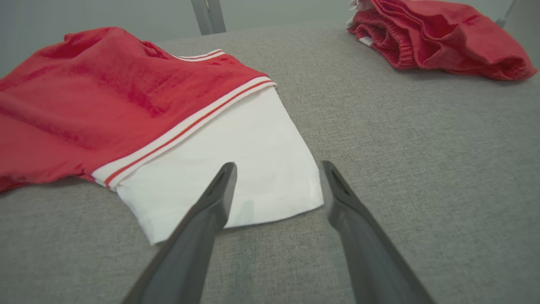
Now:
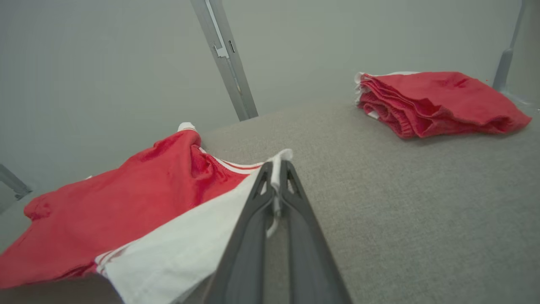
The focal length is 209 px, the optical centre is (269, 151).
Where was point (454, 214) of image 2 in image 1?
[448, 157]
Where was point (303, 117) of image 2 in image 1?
[281, 35]
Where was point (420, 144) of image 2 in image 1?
[416, 78]
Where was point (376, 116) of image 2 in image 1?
[369, 43]
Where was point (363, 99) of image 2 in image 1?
[357, 18]
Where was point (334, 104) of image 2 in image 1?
[320, 26]
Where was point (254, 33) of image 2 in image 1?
out of view
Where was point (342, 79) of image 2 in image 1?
[330, 14]
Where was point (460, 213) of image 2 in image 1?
[455, 156]
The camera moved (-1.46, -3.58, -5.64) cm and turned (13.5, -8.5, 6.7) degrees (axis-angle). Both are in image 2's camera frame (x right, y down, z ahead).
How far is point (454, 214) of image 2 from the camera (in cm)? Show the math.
In image 1: (448, 157)
Lens distortion: too large to triangulate
Depth by eye ~ 17.7 cm
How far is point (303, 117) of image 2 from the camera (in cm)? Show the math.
In image 1: (281, 35)
Lens distortion: small
Corrected for the turn = (281, 35) rotated by (-13.5, 8.5, -6.7) degrees = (300, 89)
Shift in y = 89 - 117 = -28 px
Pixels from centre = 89 - 151 = -62 px
Depth = (focal length * move down - pixels from centre * move ahead) / shift = (209 * (-3.58) - (-62) * (-5.64)) / (-28) = (-748.22 - 349.68) / (-28) = -1097.9 / (-28) = 39.2 cm
